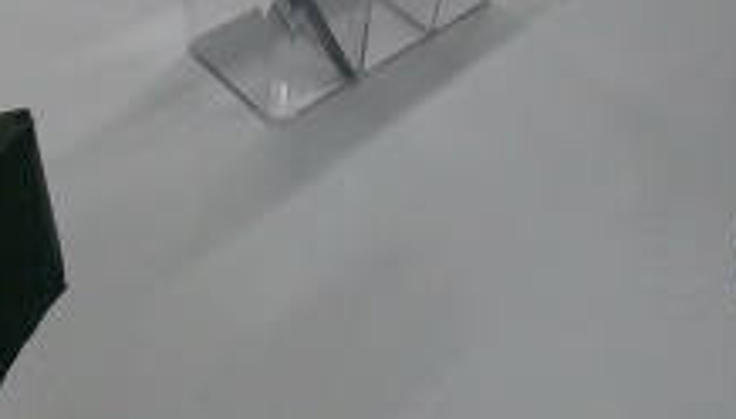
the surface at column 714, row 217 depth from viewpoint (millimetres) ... 269
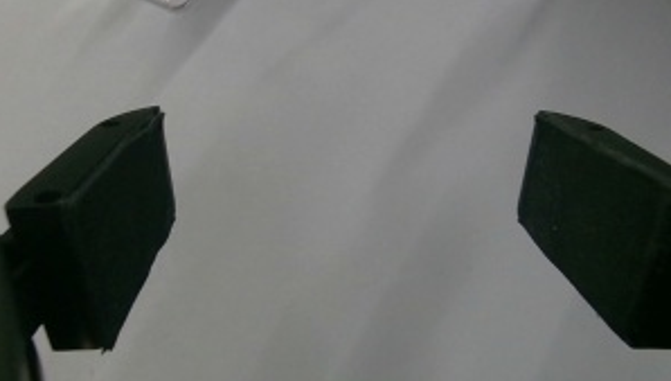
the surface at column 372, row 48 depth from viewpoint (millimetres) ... 235
